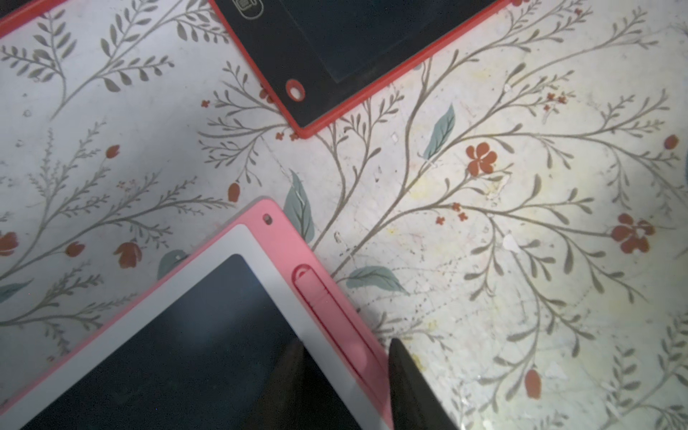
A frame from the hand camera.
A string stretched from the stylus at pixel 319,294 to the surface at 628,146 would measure 0.161 m.
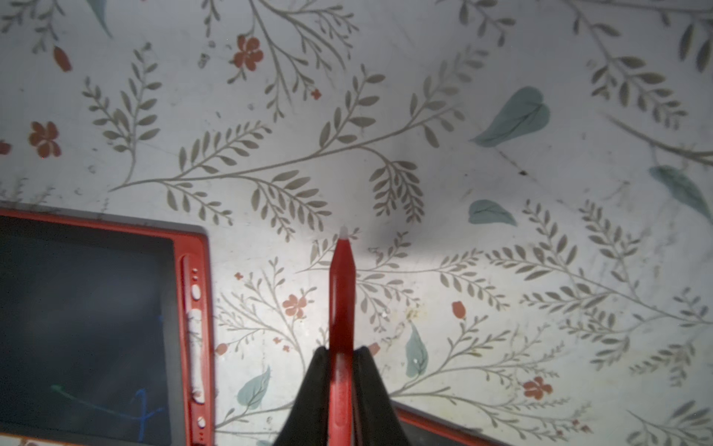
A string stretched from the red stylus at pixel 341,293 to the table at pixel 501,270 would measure 0.085 m.
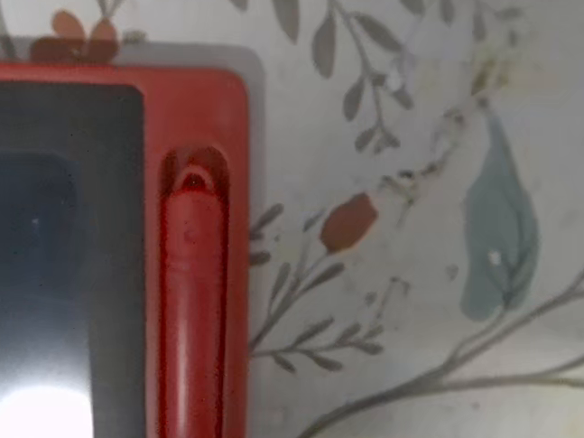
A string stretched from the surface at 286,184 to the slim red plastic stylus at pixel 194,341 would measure 0.027 m.
